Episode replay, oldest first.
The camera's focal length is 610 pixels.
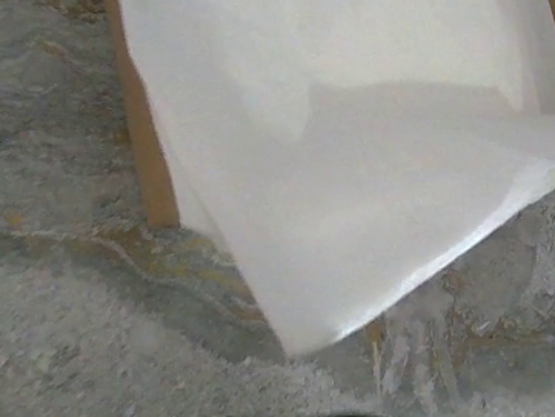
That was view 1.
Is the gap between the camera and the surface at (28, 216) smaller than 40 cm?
yes

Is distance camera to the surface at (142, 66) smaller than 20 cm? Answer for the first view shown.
yes

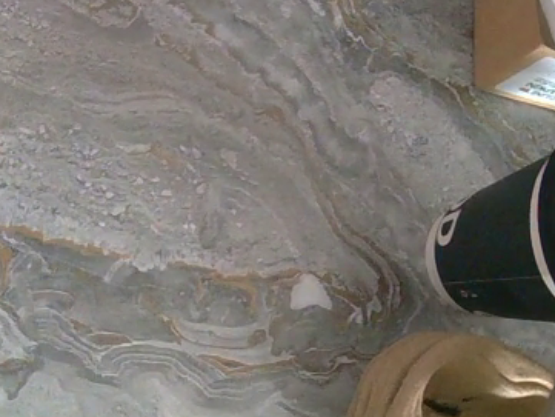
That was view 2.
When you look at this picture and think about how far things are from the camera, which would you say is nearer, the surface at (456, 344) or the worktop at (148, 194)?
the surface at (456, 344)

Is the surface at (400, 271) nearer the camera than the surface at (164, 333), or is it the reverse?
the surface at (164, 333)

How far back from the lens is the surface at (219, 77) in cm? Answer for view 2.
approx. 30.2 cm

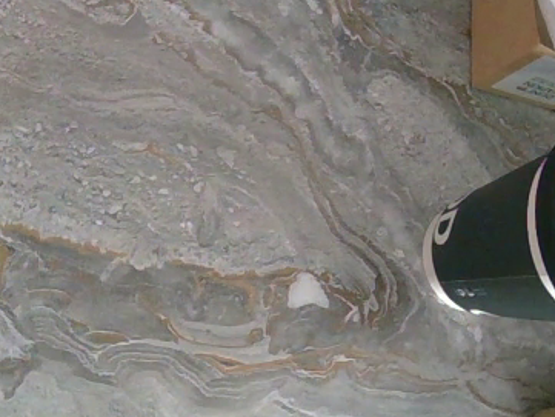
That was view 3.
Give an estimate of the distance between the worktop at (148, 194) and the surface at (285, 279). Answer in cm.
approx. 7.4 cm

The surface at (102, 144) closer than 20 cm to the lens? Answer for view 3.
no

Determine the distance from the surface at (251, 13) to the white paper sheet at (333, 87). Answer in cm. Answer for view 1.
approx. 4.0 cm

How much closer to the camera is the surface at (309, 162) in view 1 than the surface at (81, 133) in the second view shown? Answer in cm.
8.0 cm

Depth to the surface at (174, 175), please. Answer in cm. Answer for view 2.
approx. 28.5 cm

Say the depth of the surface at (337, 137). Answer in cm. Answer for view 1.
approx. 21.2 cm

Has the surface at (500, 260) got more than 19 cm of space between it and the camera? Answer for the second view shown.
yes

